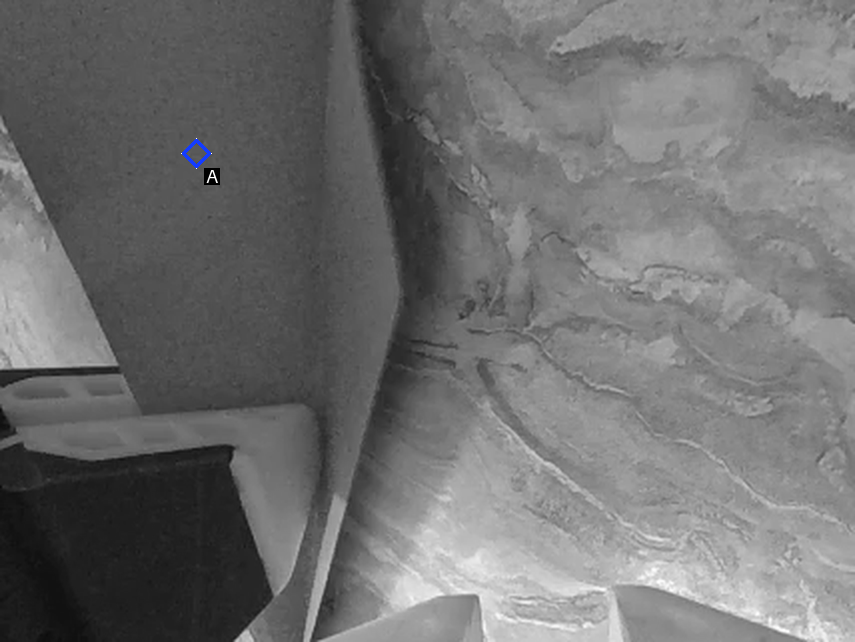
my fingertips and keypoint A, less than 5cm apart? Nope
